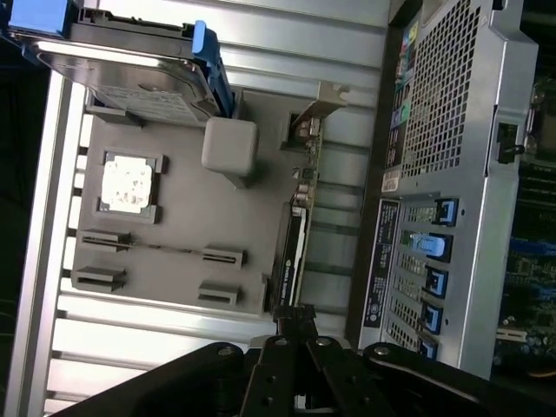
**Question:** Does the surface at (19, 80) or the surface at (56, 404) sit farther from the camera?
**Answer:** the surface at (19, 80)

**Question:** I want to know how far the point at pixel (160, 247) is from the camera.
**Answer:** 32.4 centimetres

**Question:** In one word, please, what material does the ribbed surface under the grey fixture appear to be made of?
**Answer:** Metal

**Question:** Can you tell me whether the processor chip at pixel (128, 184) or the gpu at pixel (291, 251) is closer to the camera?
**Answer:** the gpu

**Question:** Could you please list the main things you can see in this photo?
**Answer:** Grey fixture, drive, silver chip, expansion card, metal chassis, black gripper

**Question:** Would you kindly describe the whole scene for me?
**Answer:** A grey fixture holding computer parts, including a silver square chip and a card with a metal bracket, sits on a ribbed metal surface. A drive with blue parts is at the upper left, and a perforated metal chassis with blue tabs stands on the right. A black gripper reaches in from the bottom.

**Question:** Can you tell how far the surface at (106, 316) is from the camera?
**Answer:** 33.4 centimetres

